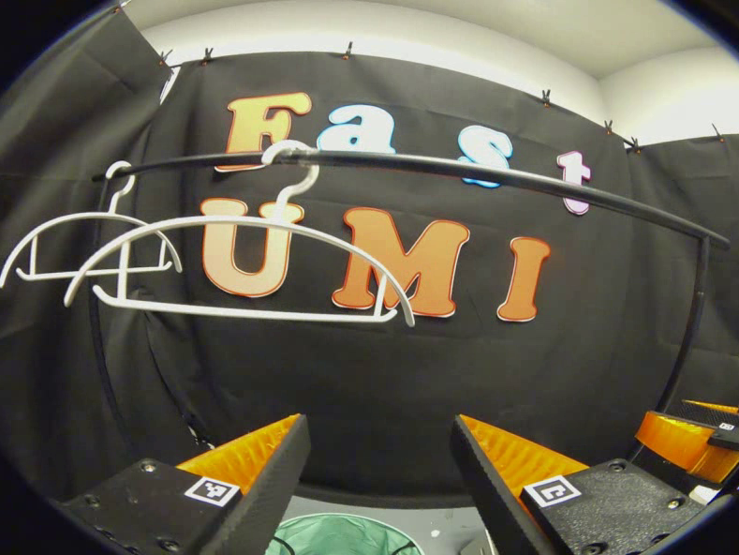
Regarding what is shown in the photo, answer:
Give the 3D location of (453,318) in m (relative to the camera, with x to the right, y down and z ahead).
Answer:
(0.233, 0.128, 0.799)

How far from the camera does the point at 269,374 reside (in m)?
0.871

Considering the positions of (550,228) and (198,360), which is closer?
(550,228)

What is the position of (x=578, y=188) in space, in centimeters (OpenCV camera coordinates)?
(18.2, -9.0, 20.6)

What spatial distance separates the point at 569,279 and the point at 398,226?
1.685ft

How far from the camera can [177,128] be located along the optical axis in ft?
2.244

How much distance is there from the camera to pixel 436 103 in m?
0.732

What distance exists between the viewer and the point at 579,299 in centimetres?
70.5

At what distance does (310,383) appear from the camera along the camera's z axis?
86.6 centimetres

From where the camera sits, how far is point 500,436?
109 mm

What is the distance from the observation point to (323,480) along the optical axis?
912 mm

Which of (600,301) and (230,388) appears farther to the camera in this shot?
(230,388)

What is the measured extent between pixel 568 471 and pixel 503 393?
0.861 meters

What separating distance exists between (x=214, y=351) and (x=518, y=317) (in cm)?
95.9

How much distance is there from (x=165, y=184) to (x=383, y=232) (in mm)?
687

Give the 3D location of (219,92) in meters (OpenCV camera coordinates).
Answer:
(-0.482, -0.660, 0.680)

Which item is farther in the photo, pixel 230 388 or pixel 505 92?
pixel 230 388

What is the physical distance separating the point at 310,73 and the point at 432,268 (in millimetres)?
778

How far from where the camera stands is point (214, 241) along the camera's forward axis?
79.7 centimetres

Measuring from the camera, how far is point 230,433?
0.918 meters

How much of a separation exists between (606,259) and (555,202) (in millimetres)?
244
